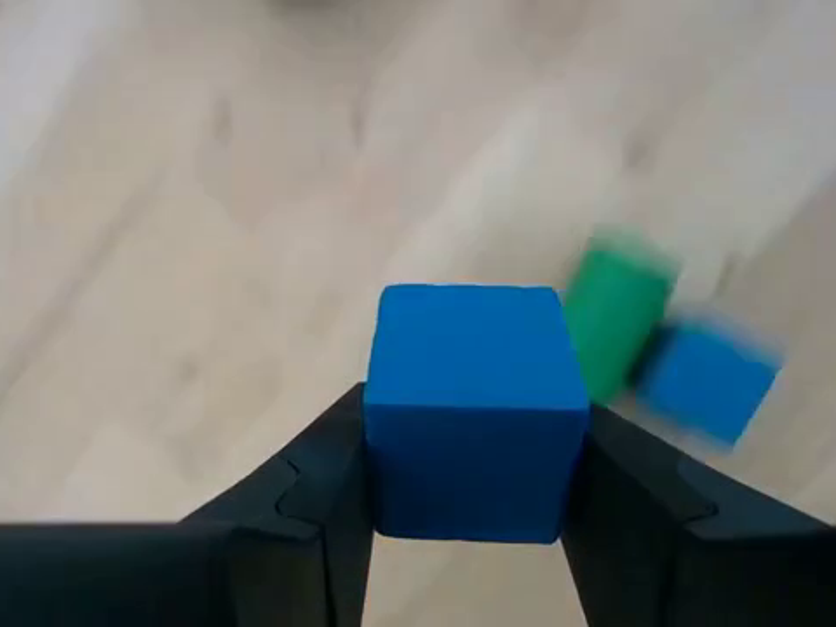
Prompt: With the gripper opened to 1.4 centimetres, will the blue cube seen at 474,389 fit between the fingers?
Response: no

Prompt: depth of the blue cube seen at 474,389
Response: 3 inches

